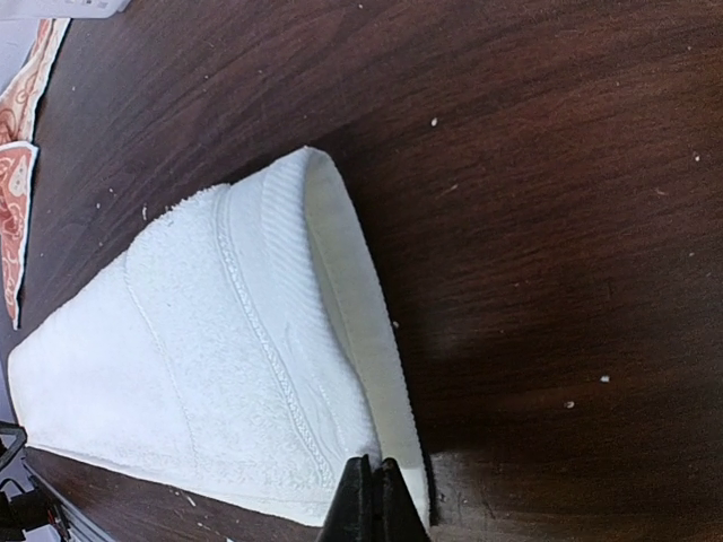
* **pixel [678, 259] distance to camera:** 0.08 m.
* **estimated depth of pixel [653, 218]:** 0.08 m.
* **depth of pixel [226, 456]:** 0.14 m.
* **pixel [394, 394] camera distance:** 0.11 m.
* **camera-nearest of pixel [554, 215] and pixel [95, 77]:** Pixel [554, 215].
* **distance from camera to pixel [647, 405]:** 0.08 m.
